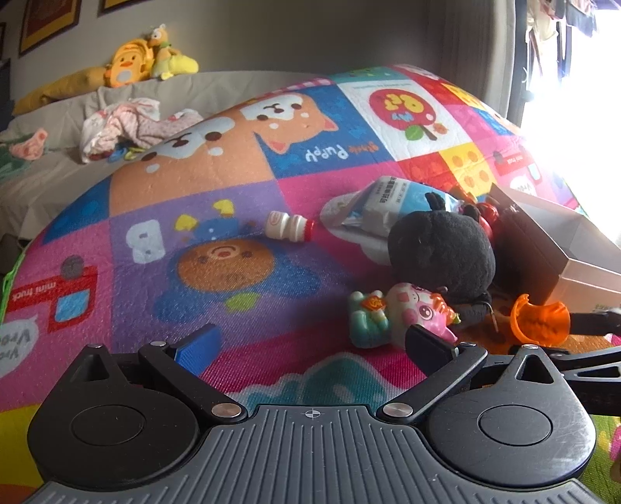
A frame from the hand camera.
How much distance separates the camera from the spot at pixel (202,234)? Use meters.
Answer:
Around 0.271 m.
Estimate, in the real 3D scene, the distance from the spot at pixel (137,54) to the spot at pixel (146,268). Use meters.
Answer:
Estimated: 1.384 m.
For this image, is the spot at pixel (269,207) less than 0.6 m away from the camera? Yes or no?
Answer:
Yes.
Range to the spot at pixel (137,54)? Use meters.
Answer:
Looks like 0.943 m.
